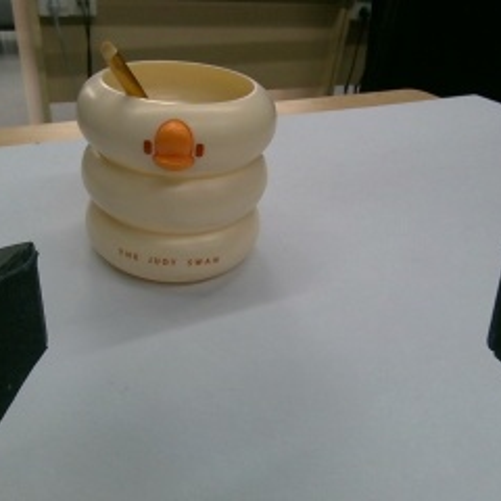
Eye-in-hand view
Would you mind estimating how wide the cup is? I need it in cm. Format: JSON
=> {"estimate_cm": 9.6}
Estimate depth: the cup. I need it in cm. Format: JSON
=> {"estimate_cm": 20.9}
